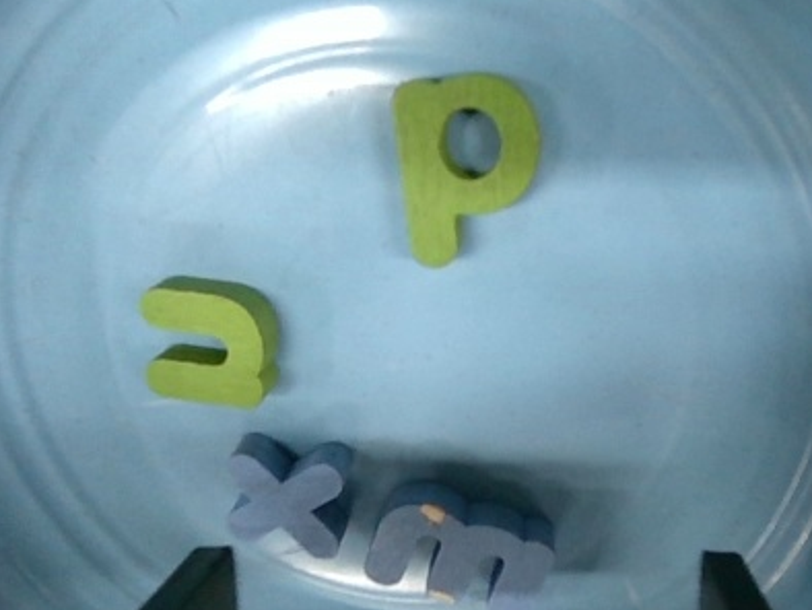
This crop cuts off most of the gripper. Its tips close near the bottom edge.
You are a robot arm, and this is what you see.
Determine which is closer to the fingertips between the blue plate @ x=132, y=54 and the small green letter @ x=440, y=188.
Weighing the blue plate against the small green letter @ x=440, y=188, the one closer to the hand is the small green letter.
